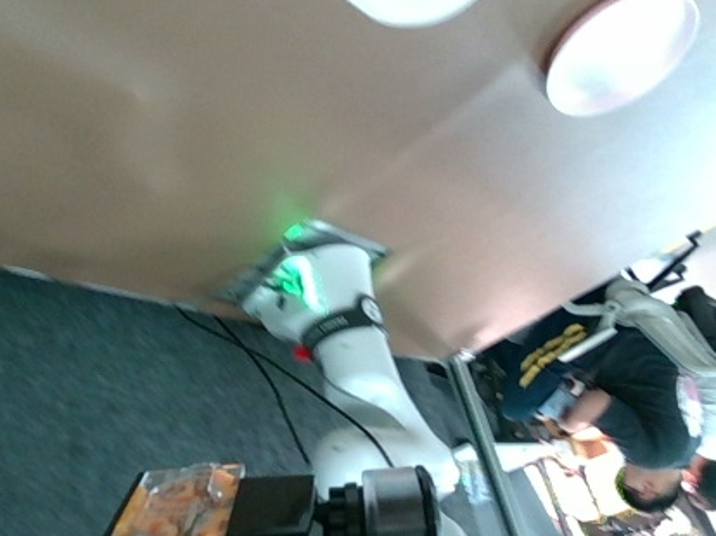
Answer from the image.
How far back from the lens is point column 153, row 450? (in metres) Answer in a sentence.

In this image, the depth of point column 153, row 450 is roughly 0.954 metres.

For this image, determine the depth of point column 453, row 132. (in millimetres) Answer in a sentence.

Relative to the camera, point column 453, row 132 sits at a depth of 907 millimetres.

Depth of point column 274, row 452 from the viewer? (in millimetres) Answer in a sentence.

The distance between the lens and point column 274, row 452 is 1136 millimetres.

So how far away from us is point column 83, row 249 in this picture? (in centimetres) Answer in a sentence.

The distance from the camera to point column 83, row 249 is 88.0 centimetres.

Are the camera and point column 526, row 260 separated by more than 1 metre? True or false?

True

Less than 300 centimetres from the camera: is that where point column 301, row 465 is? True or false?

True

